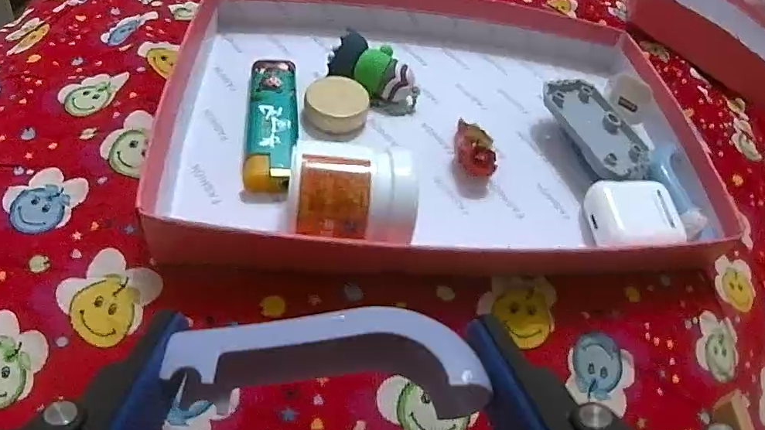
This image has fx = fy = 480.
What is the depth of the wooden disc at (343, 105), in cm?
22.2
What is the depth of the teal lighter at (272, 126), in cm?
21.2
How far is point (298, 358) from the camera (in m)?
0.104
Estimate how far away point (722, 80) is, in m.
0.342
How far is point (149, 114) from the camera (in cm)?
21.5
